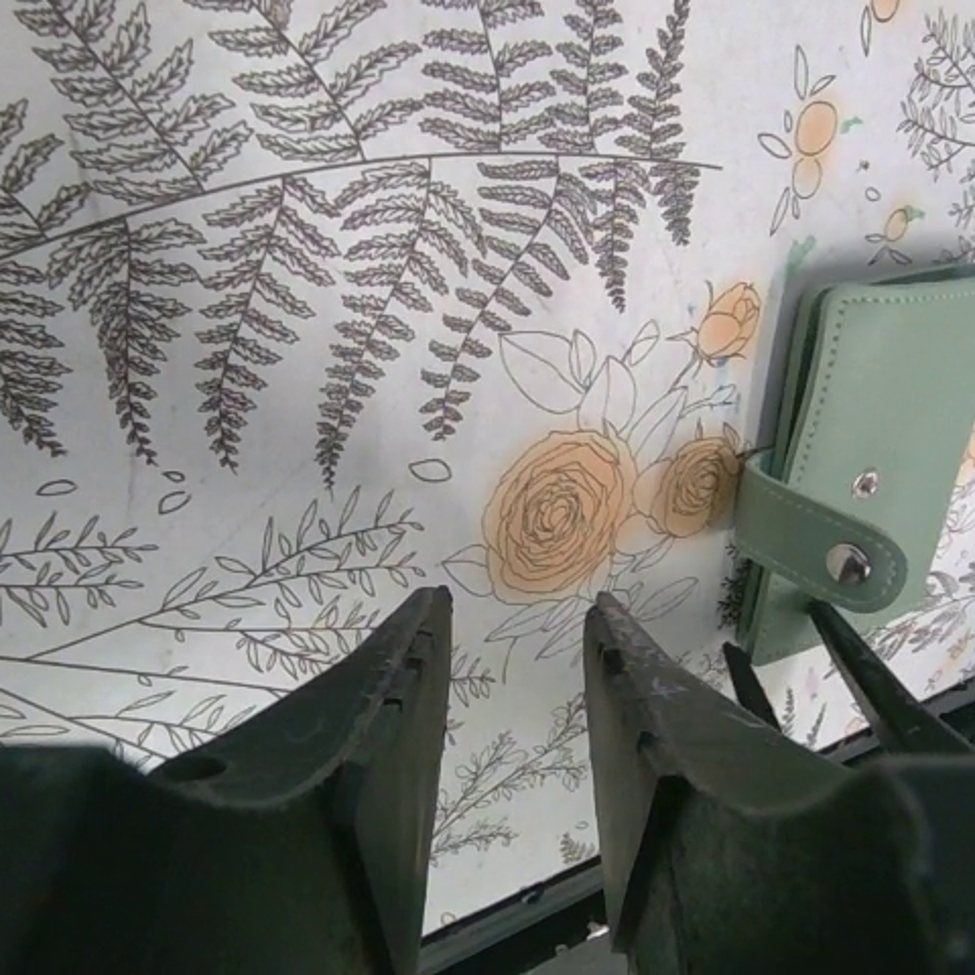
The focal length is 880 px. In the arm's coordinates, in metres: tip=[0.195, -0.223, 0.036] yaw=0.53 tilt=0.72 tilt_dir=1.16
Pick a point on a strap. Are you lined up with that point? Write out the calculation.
Strap: at (789, 533)
Going straight down, the gripper lands at: (432, 540)
Error right in the image ≈ 0.080 m
Error up in the image ≈ -0.014 m
Image right, in the arm's axes = (cos(yaw), sin(yaw)) = (cos(0.53), sin(0.53)) = (0.863, 0.506)
Image up, in the arm's axes = (-sin(yaw), cos(yaw)) = (-0.506, 0.863)
Move = error right * image right + error up * image up = 0.080 * (0.863, 0.506) + (-0.014) * (-0.506, 0.863) = (0.076, 0.028) m
Target = tip + move = (0.195, -0.223) + (0.076, 0.028) = (0.271, -0.195) m
Distance to move = sqrt(0.076^2 + 0.028^2) = 0.081 m
Lined up (within 0.02 m)? 0.081 >= 0.02, so no
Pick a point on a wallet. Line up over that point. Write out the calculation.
Wallet: at (896, 340)
Going straight down, the gripper lands at: (432, 540)
Error right in the image ≈ 0.116 m
Error up in the image ≈ 0.025 m
Image right, in the arm's axes = (cos(yaw), sin(yaw)) = (cos(0.53), sin(0.53)) = (0.863, 0.506)
Image up, in the arm's axes = (-sin(yaw), cos(yaw)) = (-0.506, 0.863)
Move = error right * image right + error up * image up = 0.116 * (0.863, 0.506) + 0.025 * (-0.506, 0.863) = (0.087, 0.080) m
Target = tip + move = (0.195, -0.223) + (0.087, 0.080) = (0.282, -0.143) m
Distance to move = sqrt(0.087^2 + 0.080^2) = 0.118 m
Lined up to begin with (within 0.02 m)? 0.118 >= 0.02, so no
